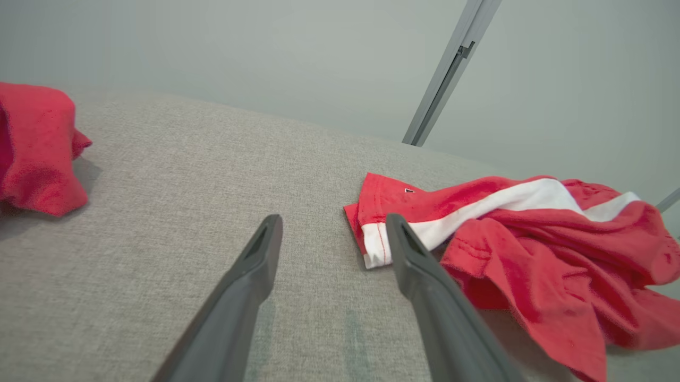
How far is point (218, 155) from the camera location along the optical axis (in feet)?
0.75

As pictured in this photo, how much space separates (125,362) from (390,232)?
124mm

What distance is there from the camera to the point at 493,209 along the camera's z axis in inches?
6.96

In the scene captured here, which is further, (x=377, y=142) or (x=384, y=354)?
(x=377, y=142)

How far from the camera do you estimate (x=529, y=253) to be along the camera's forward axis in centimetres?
16.0

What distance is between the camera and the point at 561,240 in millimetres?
175

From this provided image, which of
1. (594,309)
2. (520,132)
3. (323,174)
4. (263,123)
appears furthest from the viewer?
(520,132)

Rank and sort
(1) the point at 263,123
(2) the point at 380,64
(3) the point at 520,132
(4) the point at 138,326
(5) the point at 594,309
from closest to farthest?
(4) the point at 138,326, (5) the point at 594,309, (1) the point at 263,123, (2) the point at 380,64, (3) the point at 520,132

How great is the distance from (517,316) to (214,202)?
196 millimetres

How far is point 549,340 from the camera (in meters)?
0.14

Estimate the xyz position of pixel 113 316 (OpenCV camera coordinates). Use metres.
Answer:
(-0.104, 0.062, 0.117)

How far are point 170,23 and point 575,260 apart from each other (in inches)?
24.65

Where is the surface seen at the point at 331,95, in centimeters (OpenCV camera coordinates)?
(-1.4, -18.8, 56.1)

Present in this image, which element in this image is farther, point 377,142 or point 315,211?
point 377,142

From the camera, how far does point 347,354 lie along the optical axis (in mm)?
131

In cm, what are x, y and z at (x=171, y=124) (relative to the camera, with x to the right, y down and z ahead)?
(-16.2, -5.7, 25.3)

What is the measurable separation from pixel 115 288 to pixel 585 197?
37.5 centimetres

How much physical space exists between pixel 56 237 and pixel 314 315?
14.8 cm

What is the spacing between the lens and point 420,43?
509 millimetres

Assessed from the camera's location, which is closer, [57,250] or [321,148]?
[57,250]

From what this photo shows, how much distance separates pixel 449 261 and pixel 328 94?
0.48 meters

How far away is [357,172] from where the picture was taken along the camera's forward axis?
261 mm

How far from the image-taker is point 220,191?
0.635 feet
